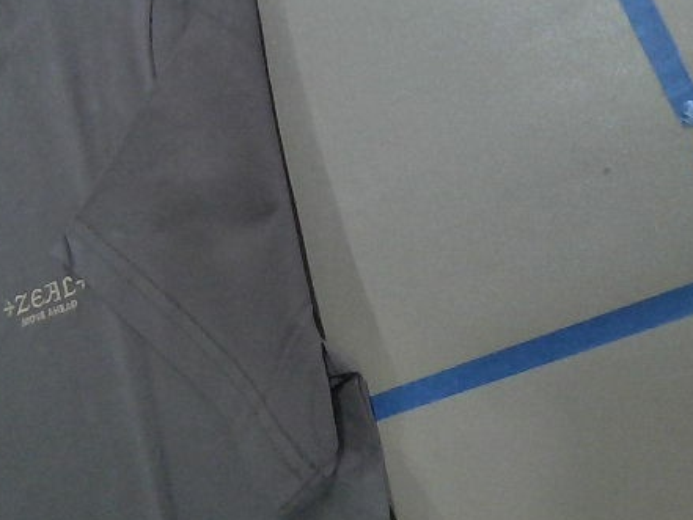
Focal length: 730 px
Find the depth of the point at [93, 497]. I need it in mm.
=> About 333 mm.
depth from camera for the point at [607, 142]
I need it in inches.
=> I'd estimate 10 in.
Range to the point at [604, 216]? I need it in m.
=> Close to 0.26 m.
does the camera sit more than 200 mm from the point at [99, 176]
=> Yes
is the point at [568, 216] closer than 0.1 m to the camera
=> No
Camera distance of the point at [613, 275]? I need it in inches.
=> 10 in or so.
